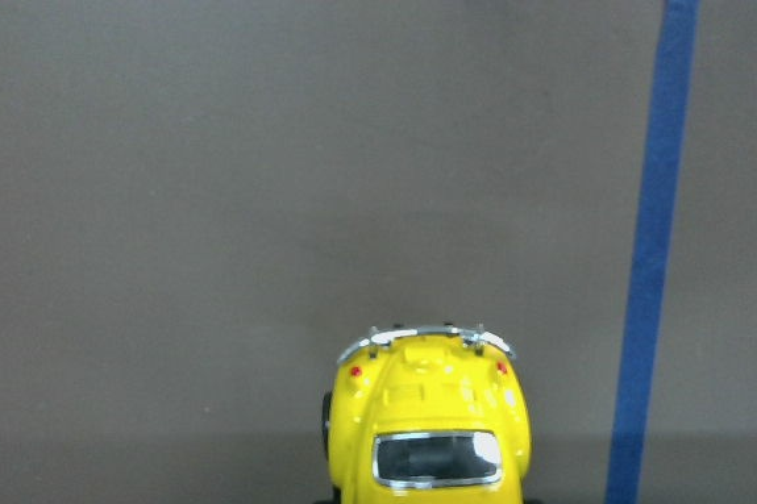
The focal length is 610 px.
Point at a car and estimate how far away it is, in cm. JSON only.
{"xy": [427, 437], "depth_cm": 12.5}
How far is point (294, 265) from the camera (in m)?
0.164
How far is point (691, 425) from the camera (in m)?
0.180
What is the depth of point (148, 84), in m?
0.153
